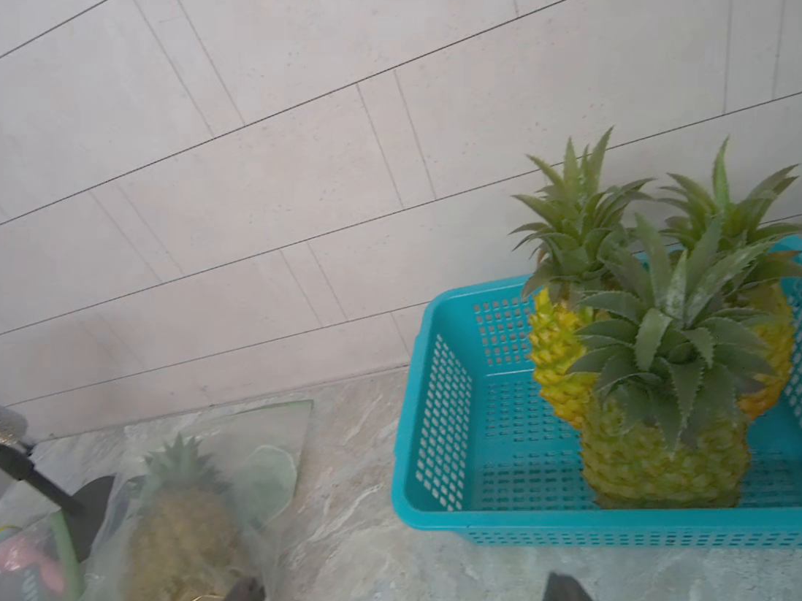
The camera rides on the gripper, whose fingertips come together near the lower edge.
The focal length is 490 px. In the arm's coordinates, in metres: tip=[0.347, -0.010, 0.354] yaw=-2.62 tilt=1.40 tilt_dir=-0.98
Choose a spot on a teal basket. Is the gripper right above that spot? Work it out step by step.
Teal basket: pixel (482, 445)
Where the gripper would land: below the picture
Error right in the picture ≈ -0.034 m
Error up in the picture ≈ 0.299 m
Picture right, in the arm's axes = (cos(yaw), sin(yaw)) = (cos(-2.62), sin(-2.62)) = (-0.867, -0.498)
Picture up, in the arm's axes = (-sin(yaw), cos(yaw)) = (0.498, -0.867)
Move = error right × picture right + error up × picture up = -0.034 × (-0.867, -0.498) + 0.299 × (0.498, -0.867) = (0.178, -0.242) m
Goal = tip + move = (0.347, -0.010) + (0.178, -0.242) = (0.525, -0.252) m
Length of the move = √(0.178² + (-0.242)²) = 0.300 m
Lined up (within 0.02 m)? 0.300 ≥ 0.02, so no
